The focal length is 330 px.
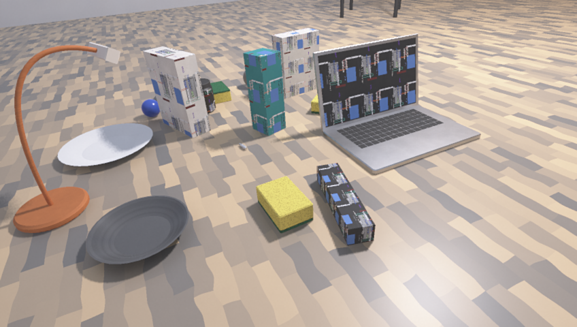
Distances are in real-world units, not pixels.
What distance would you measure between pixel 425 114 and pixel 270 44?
1153 mm

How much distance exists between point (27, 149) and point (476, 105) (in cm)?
111.6

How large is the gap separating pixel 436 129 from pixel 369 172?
26.0cm

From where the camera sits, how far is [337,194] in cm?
59.8

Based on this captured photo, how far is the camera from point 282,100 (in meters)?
0.877

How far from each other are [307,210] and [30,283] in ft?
1.499

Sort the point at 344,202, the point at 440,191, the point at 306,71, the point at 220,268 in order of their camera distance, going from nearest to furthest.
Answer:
1. the point at 220,268
2. the point at 344,202
3. the point at 440,191
4. the point at 306,71

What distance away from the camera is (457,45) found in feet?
5.123

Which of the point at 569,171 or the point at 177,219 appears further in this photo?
the point at 569,171

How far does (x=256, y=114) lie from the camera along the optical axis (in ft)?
2.912

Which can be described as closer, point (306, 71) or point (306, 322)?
point (306, 322)

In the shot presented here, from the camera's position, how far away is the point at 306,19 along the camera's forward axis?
2.455 m

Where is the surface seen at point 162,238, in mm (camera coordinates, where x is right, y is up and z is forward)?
(-222, -132, 576)

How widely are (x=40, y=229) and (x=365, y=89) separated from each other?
79.3 centimetres

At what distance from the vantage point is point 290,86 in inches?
43.49

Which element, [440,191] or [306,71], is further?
[306,71]

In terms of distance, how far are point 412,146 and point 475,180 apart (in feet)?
0.521

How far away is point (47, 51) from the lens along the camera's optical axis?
567mm

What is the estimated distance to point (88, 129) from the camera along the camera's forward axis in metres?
0.995

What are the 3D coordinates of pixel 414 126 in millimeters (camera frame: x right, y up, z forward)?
(333, 98, 859)

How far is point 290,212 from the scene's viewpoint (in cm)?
56.1

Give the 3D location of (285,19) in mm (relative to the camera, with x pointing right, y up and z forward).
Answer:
(-24, 1110, 2512)

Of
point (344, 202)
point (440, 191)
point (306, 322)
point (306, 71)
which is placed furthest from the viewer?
point (306, 71)
